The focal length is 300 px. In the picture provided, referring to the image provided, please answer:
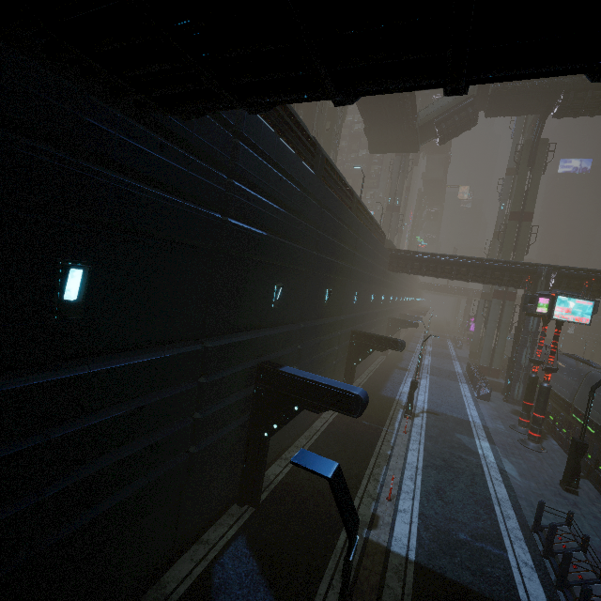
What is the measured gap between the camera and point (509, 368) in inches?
1112

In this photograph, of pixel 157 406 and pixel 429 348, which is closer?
pixel 157 406

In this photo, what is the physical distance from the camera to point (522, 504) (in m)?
12.6

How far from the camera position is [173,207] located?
19.2 ft

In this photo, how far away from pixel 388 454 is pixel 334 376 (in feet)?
19.5

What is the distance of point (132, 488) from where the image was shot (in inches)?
245

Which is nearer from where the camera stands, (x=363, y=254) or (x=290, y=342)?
(x=290, y=342)

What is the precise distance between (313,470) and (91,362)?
4.10 m

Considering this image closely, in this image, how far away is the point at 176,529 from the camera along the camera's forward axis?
801 cm

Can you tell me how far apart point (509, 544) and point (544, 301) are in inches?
520

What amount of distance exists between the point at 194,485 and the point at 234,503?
8.82ft

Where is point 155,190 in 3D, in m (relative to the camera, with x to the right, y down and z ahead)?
(-2.65, -2.02, 5.50)

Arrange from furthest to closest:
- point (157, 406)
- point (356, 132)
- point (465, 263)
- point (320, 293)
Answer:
point (356, 132) > point (465, 263) > point (320, 293) > point (157, 406)

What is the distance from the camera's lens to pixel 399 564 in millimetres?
8914

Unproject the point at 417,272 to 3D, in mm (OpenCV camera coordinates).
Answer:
(11453, -2714, 29438)

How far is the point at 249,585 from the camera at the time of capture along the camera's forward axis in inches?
301

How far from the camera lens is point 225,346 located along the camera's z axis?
817cm

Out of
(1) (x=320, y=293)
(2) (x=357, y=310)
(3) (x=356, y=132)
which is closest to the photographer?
(1) (x=320, y=293)

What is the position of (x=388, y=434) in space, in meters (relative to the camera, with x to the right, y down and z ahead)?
(4.97, 7.58, 17.02)

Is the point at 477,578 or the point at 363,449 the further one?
the point at 363,449

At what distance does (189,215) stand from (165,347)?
2.91 m

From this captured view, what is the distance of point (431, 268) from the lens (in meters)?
28.3

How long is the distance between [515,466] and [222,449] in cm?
1576
